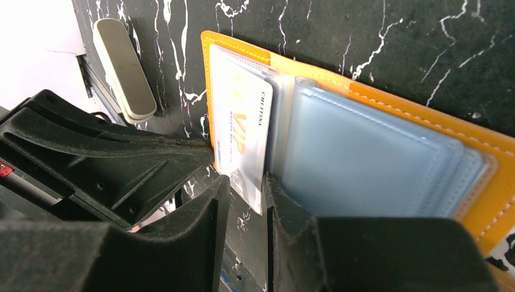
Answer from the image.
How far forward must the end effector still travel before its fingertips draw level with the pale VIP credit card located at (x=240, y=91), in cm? Approx. 2.9 cm
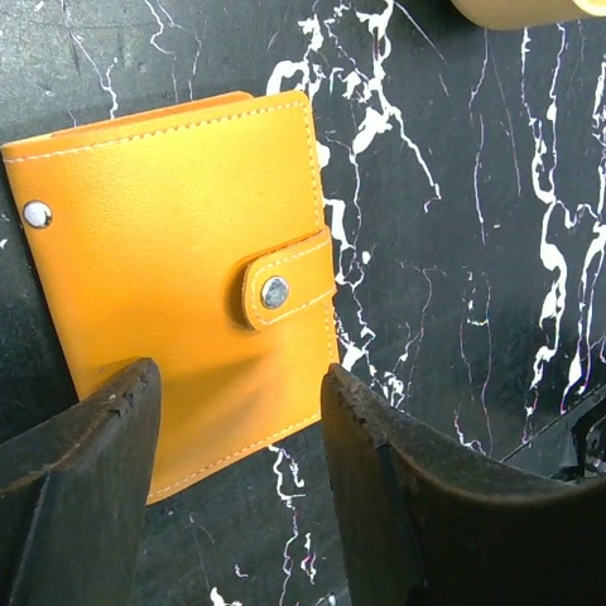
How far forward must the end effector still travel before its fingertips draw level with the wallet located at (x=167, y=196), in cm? Approx. 2.5 cm
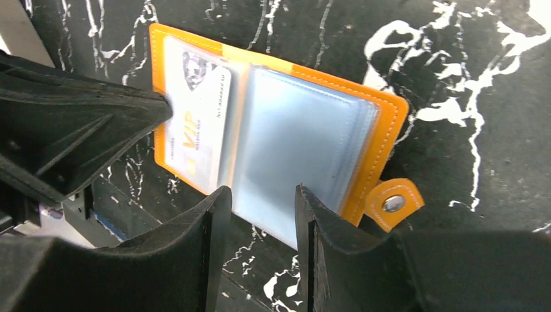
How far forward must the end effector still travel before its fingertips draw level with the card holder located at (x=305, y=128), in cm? Approx. 2.1 cm
